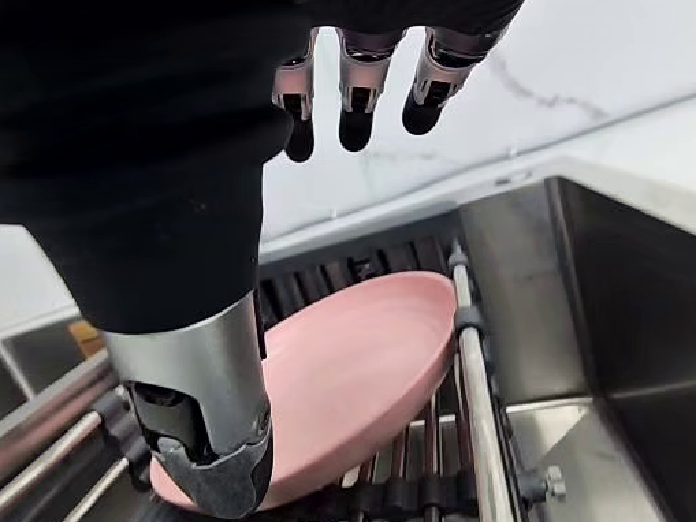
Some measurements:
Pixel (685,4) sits 41 centimetres from the camera.
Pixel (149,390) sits 7 centimetres from the camera.
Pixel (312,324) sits 32 centimetres from the camera.
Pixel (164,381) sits 7 centimetres from the camera.
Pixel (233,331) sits 7 centimetres from the camera.
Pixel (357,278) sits 37 centimetres from the camera.
